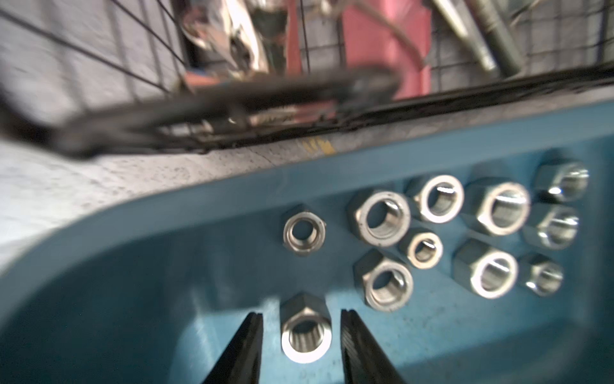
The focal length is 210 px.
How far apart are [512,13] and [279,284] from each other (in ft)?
0.461

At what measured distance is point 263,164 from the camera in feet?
0.315

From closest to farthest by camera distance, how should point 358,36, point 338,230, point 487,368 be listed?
point 358,36 < point 338,230 < point 487,368

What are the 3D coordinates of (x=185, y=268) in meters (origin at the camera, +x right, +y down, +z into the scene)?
(-0.051, 0.030, 0.095)

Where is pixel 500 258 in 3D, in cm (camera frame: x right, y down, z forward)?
(9.8, 2.8, 10.5)

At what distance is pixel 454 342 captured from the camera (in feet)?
0.403

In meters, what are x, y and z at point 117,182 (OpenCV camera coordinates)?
(-0.078, -0.006, 0.091)

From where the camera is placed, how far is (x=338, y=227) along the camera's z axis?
10.2cm

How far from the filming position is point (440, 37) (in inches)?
3.61

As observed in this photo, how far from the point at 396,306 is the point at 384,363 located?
43mm

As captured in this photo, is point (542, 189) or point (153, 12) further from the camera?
point (542, 189)

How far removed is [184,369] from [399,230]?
116 millimetres

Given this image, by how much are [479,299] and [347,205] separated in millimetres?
94

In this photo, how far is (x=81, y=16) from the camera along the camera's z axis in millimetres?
79

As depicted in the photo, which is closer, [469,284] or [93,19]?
[93,19]

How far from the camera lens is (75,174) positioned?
8.8 centimetres

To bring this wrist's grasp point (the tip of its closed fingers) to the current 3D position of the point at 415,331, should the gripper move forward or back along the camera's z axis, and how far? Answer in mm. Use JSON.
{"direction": "forward", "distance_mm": 23}

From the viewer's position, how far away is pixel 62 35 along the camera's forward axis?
79mm

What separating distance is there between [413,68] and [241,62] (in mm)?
60

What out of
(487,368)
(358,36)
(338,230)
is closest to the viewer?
(358,36)

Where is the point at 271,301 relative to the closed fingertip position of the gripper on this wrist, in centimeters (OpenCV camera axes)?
(-1.5, -0.3, 0.9)

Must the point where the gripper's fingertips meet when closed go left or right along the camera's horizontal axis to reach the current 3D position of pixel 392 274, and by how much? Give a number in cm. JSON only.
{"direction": "right", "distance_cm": 4.4}

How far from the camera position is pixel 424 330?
0.119m

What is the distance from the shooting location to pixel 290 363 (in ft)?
0.368

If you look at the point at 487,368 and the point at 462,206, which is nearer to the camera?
the point at 462,206

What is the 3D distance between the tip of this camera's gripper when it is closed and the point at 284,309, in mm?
12

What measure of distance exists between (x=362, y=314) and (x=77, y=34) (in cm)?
16.6
